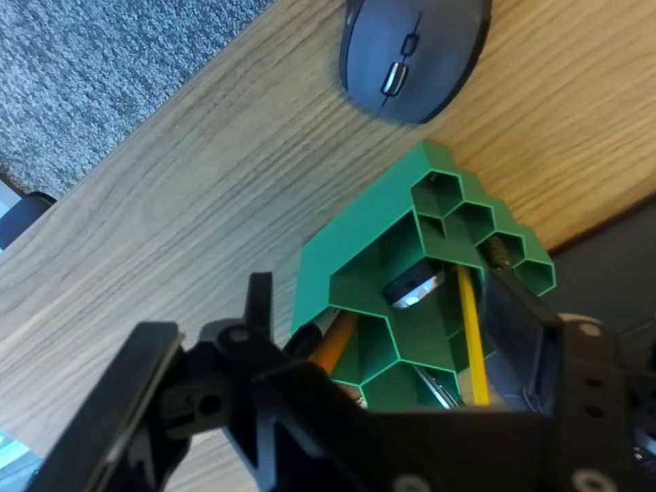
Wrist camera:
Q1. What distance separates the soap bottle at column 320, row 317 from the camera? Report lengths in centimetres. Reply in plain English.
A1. I can't see the soap bottle here.

